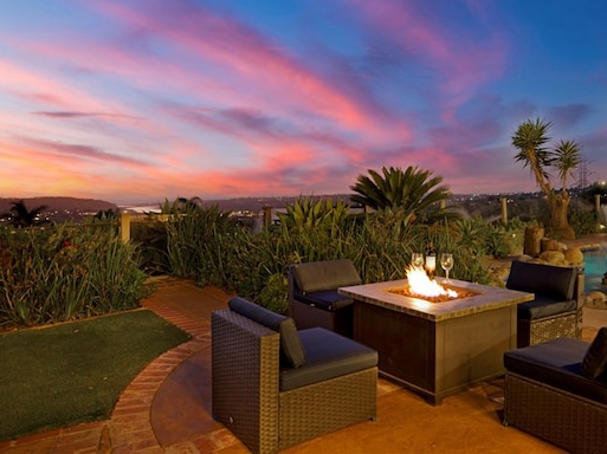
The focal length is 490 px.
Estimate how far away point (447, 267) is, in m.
4.18
